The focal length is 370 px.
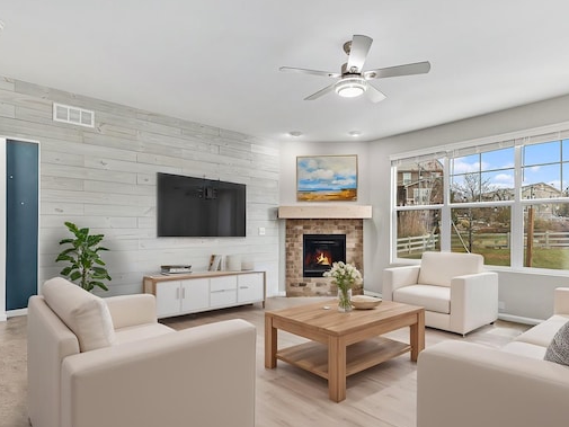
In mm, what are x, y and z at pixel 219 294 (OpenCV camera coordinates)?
(-839, 1044, 4829)

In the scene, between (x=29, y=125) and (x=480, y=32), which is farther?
(x=29, y=125)

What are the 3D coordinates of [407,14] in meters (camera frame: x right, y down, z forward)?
(0.84, -1.36, 2.53)

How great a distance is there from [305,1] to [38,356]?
2.48 m

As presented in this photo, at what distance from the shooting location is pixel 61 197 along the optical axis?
160 inches

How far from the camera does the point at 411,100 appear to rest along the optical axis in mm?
4247

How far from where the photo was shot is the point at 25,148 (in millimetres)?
4077

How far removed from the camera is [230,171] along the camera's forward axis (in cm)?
560

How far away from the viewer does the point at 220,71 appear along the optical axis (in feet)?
11.6

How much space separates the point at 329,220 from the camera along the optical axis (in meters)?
6.17

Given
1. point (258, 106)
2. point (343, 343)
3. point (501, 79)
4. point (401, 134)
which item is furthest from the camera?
point (401, 134)

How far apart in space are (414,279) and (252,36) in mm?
3354

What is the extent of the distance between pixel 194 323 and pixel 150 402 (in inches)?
122

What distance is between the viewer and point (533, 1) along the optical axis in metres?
2.37

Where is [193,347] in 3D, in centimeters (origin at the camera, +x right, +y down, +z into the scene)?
(-38, 55, 155)

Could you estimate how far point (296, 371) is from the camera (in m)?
2.89

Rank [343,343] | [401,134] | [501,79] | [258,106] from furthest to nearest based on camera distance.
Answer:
[401,134], [258,106], [501,79], [343,343]

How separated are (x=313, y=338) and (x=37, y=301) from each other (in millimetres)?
1687

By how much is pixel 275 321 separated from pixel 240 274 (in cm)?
223

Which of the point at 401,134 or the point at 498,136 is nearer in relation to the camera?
the point at 498,136

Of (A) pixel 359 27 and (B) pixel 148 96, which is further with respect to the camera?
(B) pixel 148 96

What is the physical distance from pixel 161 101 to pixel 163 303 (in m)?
2.34

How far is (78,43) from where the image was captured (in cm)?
303
